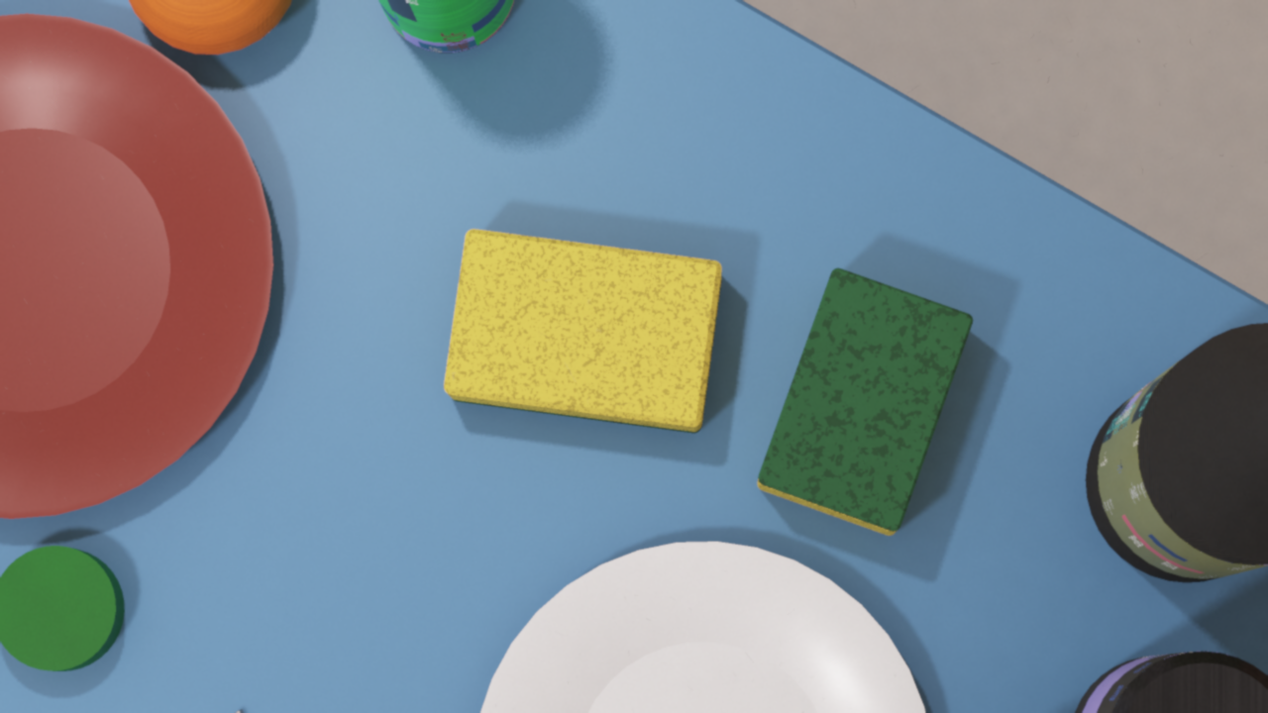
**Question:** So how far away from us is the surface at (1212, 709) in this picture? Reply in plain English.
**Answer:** From where the picture was taken, the surface at (1212, 709) is about 41.2 inches away.

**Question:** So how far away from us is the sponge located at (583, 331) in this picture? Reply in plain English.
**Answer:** From where the picture was taken, the sponge located at (583, 331) is about 45.6 inches away.

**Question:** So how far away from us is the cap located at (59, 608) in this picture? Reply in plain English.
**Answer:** From where the picture was taken, the cap located at (59, 608) is about 45.9 inches away.

